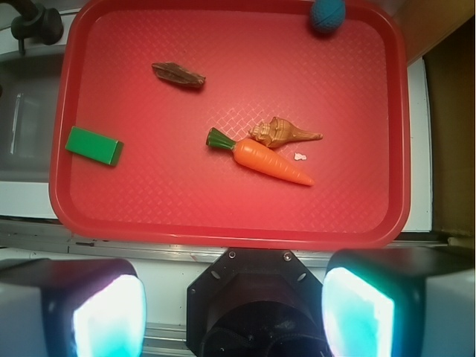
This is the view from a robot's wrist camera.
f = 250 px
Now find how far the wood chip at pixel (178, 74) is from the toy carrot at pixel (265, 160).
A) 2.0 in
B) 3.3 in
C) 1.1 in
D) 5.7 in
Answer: D)
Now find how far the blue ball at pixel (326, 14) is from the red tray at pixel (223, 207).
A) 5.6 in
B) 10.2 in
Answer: B)
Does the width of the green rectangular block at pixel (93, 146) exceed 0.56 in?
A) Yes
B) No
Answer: A)
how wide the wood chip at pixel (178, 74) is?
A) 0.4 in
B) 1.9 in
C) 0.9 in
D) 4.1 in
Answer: C)
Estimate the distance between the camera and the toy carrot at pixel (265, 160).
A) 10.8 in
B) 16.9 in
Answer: A)
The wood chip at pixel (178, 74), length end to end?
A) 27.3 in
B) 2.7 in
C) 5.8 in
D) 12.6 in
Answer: B)
